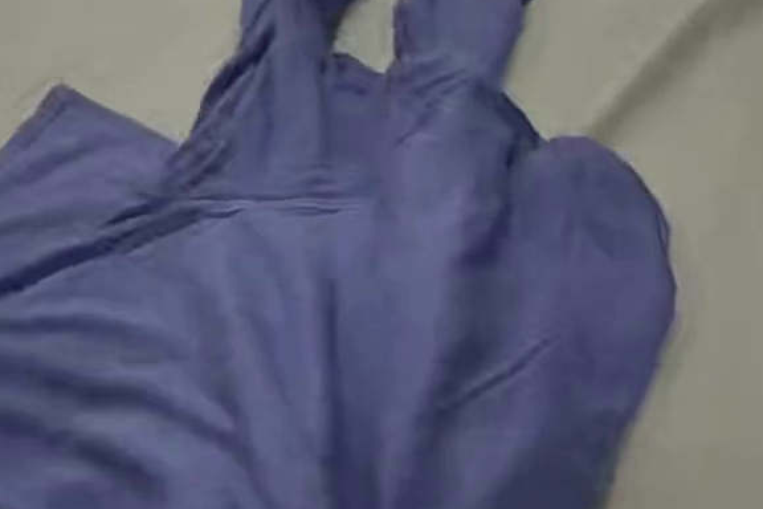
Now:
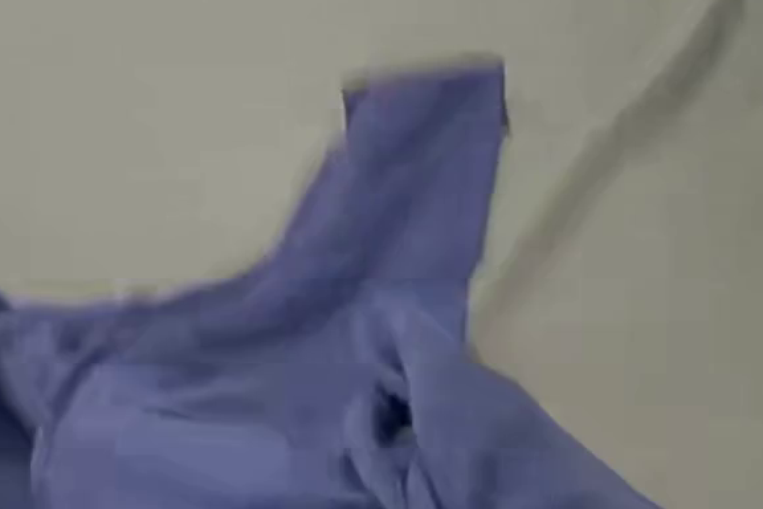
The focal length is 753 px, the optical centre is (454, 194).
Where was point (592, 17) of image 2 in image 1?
out of view
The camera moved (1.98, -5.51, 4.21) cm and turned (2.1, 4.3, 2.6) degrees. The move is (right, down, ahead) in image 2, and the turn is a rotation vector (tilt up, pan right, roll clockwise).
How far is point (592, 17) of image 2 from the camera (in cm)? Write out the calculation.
Match in image 1: out of view, so can't triangulate
Depth ≈ 53.1 cm
